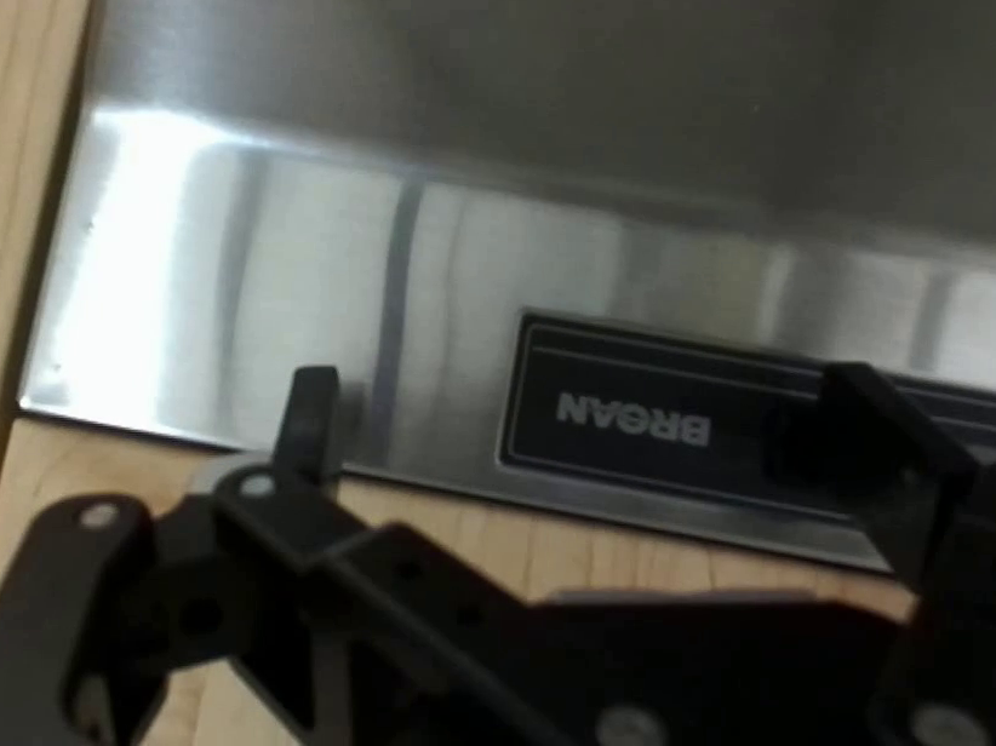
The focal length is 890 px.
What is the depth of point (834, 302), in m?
0.172
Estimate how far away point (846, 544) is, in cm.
16.8
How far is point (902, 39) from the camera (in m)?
0.176
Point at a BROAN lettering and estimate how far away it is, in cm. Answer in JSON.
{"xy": [629, 417], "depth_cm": 17.1}
